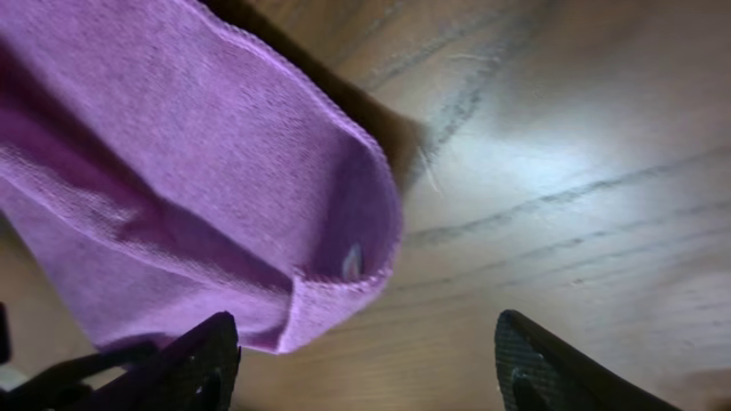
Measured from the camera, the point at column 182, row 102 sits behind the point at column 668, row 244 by 2.6 centimeters.
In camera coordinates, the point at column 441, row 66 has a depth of 10.8 centimeters.
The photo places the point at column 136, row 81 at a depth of 14.7 centimeters.
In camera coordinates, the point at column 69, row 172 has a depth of 16.5 centimeters.
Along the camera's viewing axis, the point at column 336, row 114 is 12.1 centimeters out.
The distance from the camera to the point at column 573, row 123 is 10.6 centimeters.
